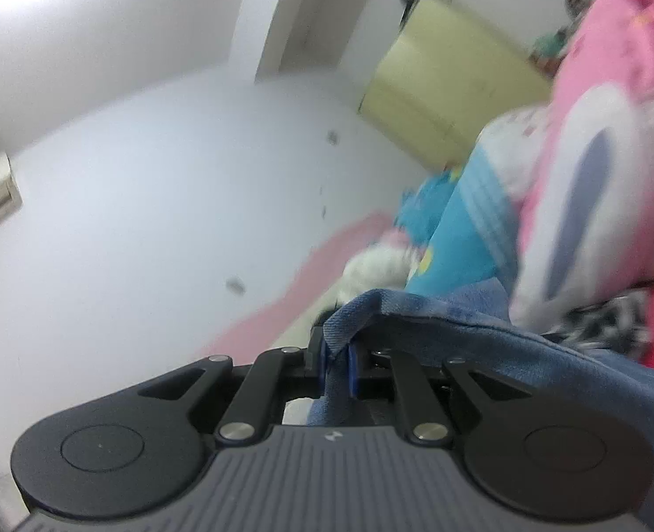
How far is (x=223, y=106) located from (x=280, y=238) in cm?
107.4

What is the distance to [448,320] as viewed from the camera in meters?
0.111

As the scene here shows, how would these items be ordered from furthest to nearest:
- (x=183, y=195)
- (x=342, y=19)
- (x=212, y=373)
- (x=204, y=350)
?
1. (x=342, y=19)
2. (x=183, y=195)
3. (x=204, y=350)
4. (x=212, y=373)

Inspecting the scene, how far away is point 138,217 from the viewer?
1.310 metres

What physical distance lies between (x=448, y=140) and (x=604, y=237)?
197.9 cm

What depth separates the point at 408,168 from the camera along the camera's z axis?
2231 millimetres

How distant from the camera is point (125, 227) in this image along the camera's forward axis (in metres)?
1.259

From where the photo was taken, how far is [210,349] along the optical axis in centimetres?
114.4

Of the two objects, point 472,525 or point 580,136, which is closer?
point 472,525

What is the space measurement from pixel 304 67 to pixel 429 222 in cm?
232.9

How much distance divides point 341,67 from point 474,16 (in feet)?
4.178

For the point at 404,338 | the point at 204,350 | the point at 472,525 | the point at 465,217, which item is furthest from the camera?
the point at 204,350

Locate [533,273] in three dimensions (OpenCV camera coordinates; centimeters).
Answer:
(28.0, 0.9, 37.9)

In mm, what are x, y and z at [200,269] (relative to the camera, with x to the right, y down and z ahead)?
(-531, 14, 1305)

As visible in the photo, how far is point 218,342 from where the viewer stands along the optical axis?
1.151 meters

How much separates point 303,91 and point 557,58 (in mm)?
1866

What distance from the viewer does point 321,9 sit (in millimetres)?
2143

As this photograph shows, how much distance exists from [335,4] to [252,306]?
2.478 meters

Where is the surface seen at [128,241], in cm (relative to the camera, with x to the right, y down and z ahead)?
(-86.7, -10.9, 123.7)

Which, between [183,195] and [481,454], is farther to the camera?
[183,195]

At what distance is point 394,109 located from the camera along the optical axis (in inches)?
83.79

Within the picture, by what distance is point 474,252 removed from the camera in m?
0.530

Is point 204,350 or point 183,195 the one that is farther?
point 183,195
